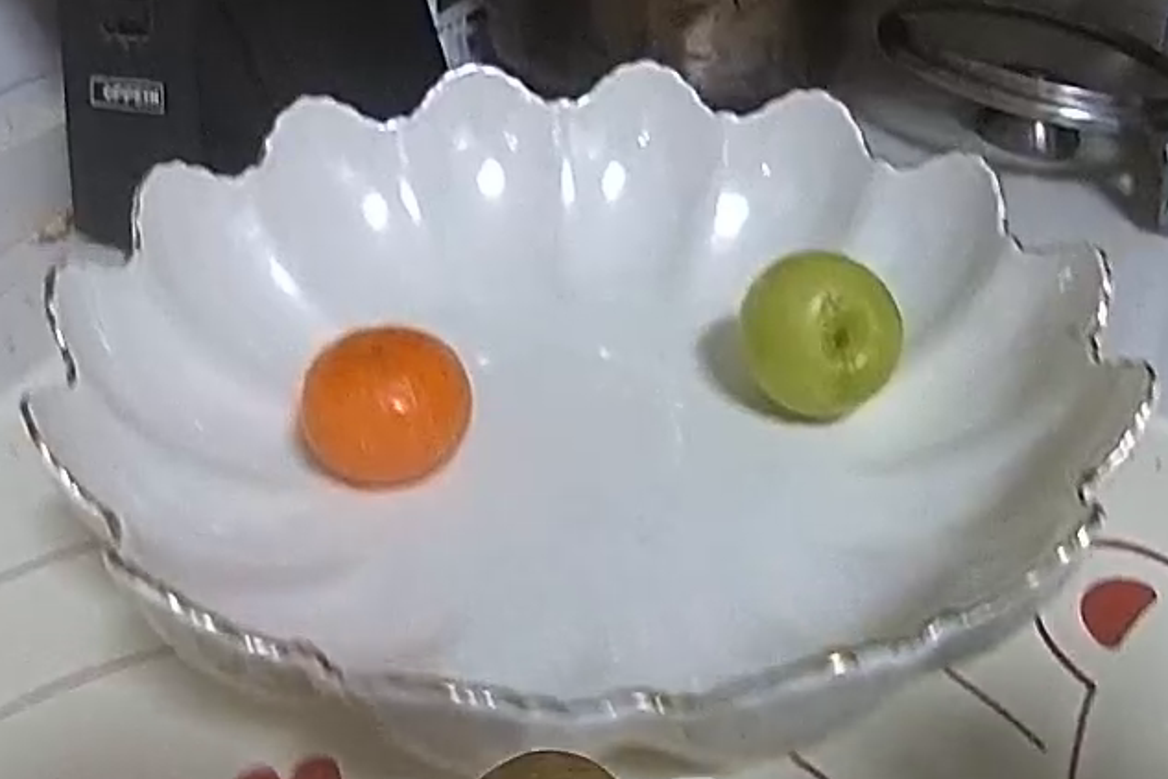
Two claims: the green fruit at <822, 320> is to the left of the small orange mandarin at <381, 412>, or the green fruit at <822, 320> is to the right of the small orange mandarin at <381, 412>, from the camera's view. Which direction appears in the true claim: right or left?

right

Horizontally in the camera view, the space between the green fruit at <822, 320> and the small orange mandarin at <381, 412> lies on which side of the green fruit at <822, 320>, left or right?

left

